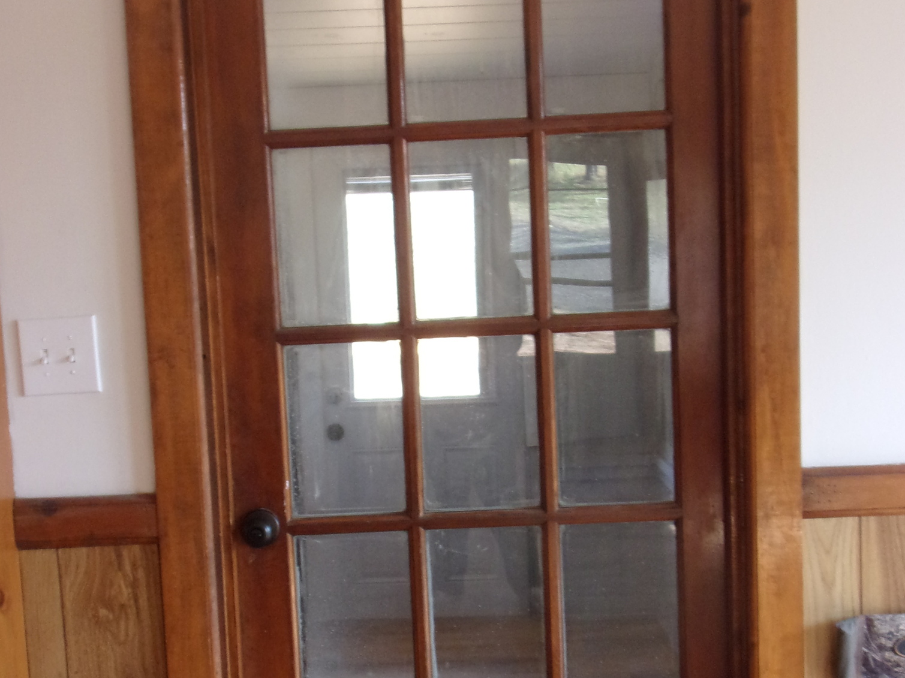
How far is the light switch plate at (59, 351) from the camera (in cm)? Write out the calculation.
Endpoints: (20, 356), (98, 356)
True size ≈ 13.4 cm
Apparent size = 98 − 20 = 78 px
Focal length ≈ 1320 px
Depth = focal length × true size ÷ apparent size = 1320 × 13.4 ÷ 78 = 226.8 cm
